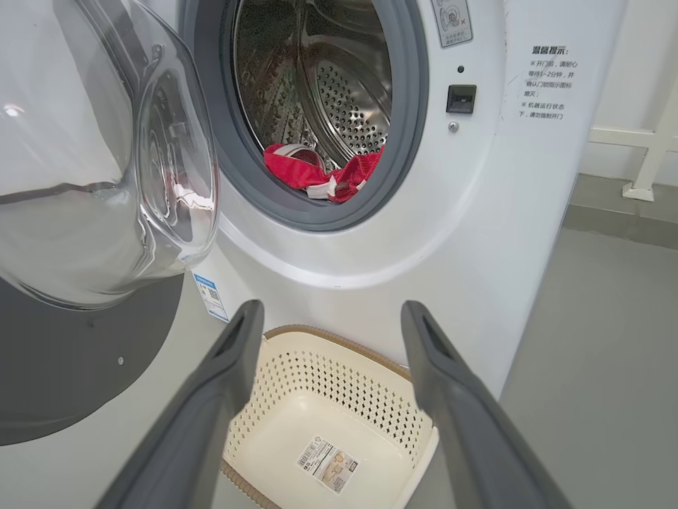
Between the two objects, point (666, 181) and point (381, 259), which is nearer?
point (381, 259)

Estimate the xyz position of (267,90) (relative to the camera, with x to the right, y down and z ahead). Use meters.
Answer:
(-0.153, -0.342, 0.748)

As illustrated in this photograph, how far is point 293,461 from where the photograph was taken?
51.6 centimetres

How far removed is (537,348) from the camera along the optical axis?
27.01 inches

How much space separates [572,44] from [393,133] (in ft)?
0.504

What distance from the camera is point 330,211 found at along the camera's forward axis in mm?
455

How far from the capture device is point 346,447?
20.97 inches

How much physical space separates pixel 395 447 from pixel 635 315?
61.4 cm

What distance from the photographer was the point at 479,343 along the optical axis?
1.324 ft

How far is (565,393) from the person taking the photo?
599 mm

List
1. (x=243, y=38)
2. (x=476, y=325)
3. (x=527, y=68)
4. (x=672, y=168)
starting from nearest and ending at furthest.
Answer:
(x=527, y=68) → (x=476, y=325) → (x=243, y=38) → (x=672, y=168)

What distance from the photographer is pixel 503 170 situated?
0.304 m

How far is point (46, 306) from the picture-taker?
23.3 cm

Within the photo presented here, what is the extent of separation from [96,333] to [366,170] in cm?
36.3

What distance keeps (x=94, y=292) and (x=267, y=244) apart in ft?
1.019

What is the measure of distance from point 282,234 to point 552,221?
35.0cm

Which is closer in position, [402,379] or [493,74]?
[493,74]

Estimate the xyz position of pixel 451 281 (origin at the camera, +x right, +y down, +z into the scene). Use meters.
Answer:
(0.121, 0.030, 0.383)

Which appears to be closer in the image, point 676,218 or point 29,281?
point 29,281

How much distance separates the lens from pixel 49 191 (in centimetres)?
20.7

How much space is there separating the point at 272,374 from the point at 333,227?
287mm

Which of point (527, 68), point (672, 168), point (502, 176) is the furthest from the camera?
point (672, 168)

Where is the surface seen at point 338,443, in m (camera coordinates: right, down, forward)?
(-0.001, 0.306, 0.537)
